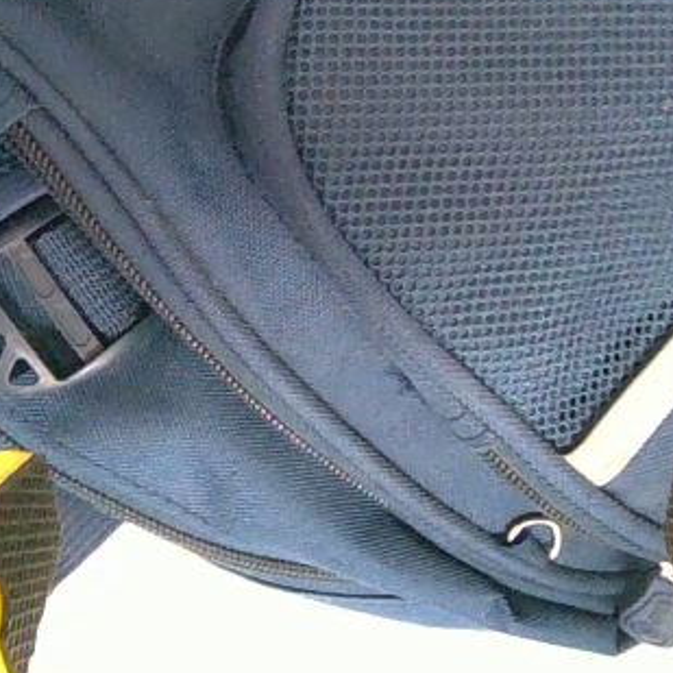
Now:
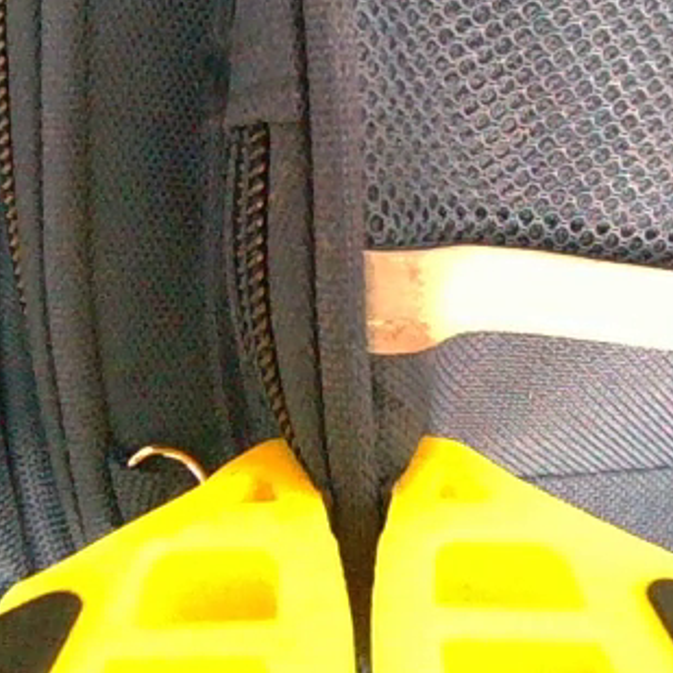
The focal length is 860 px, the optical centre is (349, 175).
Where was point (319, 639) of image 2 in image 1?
on the gripper
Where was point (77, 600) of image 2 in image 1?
on the gripper
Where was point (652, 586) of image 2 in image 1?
on the gripper
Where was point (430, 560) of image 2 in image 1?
on the gripper
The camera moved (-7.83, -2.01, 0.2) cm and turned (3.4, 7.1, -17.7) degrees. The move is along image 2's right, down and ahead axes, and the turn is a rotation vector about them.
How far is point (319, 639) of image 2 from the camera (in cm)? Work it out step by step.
Match in image 1: it moves with the camera, so can't triangulate
Depth ≈ 5.7 cm
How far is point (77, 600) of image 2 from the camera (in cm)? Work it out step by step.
Match in image 1: it moves with the camera, so can't triangulate
Depth ≈ 6.2 cm
